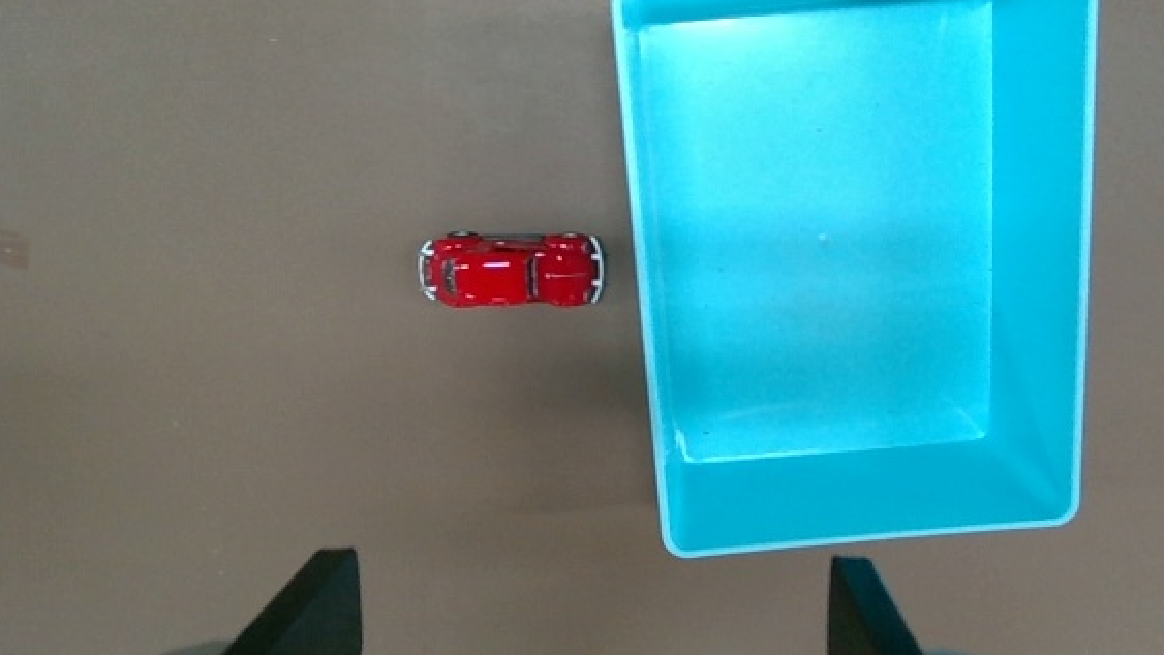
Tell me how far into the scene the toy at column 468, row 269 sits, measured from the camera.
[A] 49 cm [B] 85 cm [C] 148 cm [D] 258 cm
A
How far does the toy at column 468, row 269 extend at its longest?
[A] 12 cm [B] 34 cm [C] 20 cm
A
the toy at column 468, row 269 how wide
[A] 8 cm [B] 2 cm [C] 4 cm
C
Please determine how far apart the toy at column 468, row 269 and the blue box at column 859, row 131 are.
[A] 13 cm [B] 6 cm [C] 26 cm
C
